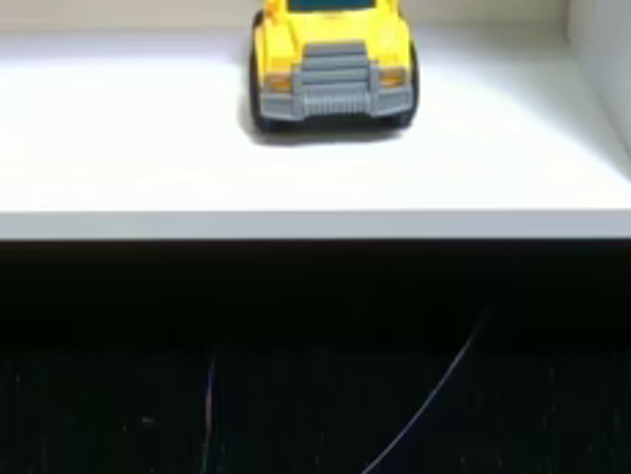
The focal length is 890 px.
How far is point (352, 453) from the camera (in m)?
0.34
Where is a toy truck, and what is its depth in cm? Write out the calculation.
Pixel: (330, 56)
Edges: (255, 20), (398, 15)
Apparent size = √((398 − 255)² + (20 − 15)²) = 143 px
Actual size ≈ 5.3 cm
Distance = focal length × actual size / apparent size = 890 × 5.3 / 143 = 33.0 cm
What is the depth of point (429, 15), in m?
0.45
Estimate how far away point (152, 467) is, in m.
0.34
